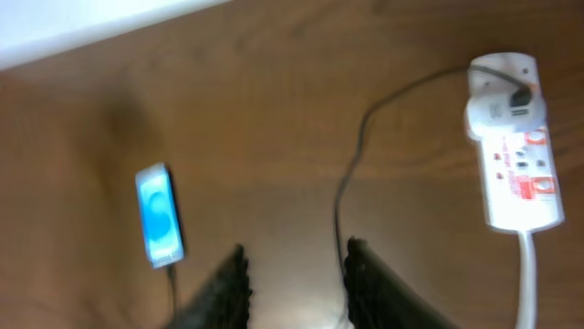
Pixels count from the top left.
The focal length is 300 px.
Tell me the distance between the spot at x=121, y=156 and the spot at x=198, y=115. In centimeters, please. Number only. 19.6
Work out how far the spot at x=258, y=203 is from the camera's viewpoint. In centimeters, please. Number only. 46.4
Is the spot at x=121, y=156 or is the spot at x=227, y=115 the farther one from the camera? spot at x=121, y=156
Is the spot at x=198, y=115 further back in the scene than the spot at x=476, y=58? yes
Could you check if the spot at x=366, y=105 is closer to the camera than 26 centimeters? no
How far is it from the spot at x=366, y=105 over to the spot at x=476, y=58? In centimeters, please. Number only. 15.0
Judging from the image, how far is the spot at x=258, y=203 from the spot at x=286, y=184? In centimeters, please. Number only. 5.5
